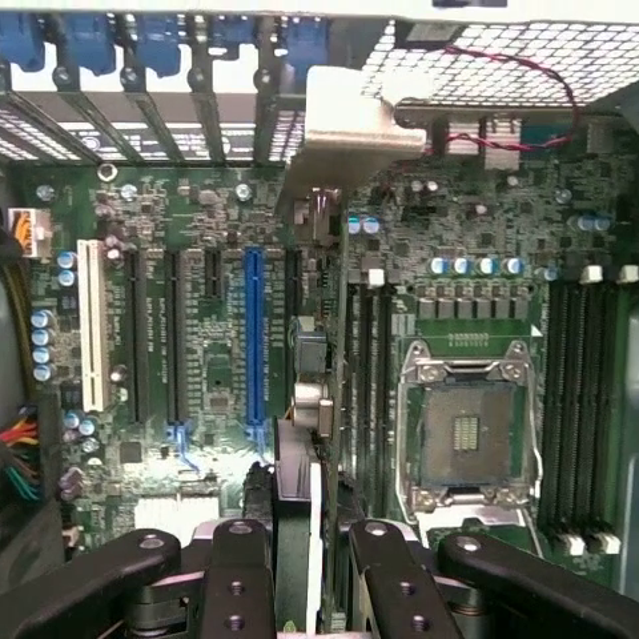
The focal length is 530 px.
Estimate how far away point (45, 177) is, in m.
0.262
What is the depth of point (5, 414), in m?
0.252
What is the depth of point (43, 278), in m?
0.267
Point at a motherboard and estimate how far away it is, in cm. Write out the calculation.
Position in the image: (189, 306)
Opposite edges: (33, 358), (619, 358)
Apparent size = 619 - 33 = 586 px
Physical size: about 31.1 cm
Distance from the camera = focal length * physical size / apparent size = 530 * 31.1 / 586 = 28.1 cm
